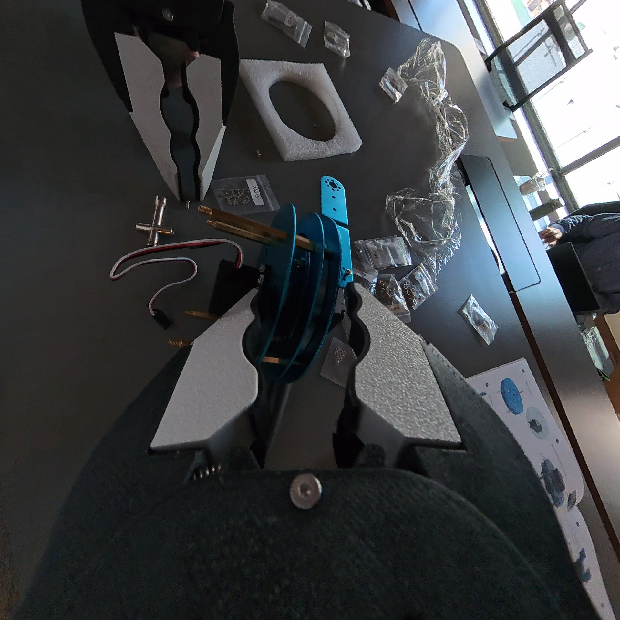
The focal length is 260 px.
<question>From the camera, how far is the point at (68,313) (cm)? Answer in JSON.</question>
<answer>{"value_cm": 18.2}</answer>
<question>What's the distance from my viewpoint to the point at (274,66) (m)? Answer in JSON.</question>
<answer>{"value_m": 0.302}</answer>
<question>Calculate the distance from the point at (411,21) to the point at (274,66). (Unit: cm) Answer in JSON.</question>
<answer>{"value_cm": 174.7}</answer>
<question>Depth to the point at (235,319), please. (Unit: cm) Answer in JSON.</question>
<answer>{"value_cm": 10.5}</answer>
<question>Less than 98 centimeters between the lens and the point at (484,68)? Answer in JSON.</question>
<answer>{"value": false}</answer>
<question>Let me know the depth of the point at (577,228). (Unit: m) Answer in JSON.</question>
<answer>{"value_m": 1.552}</answer>
